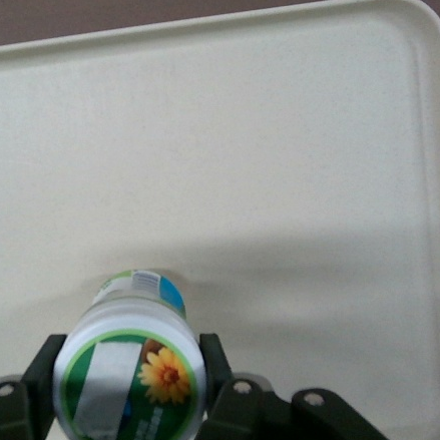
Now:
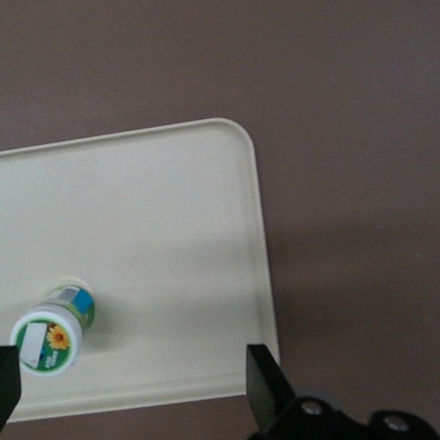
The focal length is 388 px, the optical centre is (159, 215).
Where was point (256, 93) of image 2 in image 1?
out of view
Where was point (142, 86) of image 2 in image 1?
out of view
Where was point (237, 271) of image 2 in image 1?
[406, 257]
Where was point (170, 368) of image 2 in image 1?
hidden
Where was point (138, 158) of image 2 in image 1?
[247, 63]
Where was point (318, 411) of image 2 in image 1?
on the gripper
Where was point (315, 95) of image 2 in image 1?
out of view
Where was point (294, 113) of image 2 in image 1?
out of view
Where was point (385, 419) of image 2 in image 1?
on the gripper
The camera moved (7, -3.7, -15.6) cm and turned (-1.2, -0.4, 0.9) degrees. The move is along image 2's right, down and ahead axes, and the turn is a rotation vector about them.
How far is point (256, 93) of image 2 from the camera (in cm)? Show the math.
In image 1: out of view, so can't triangulate
Estimated depth ≈ 36.4 cm
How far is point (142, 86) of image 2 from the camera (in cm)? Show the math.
In image 1: out of view, so can't triangulate
Estimated depth ≈ 36.7 cm
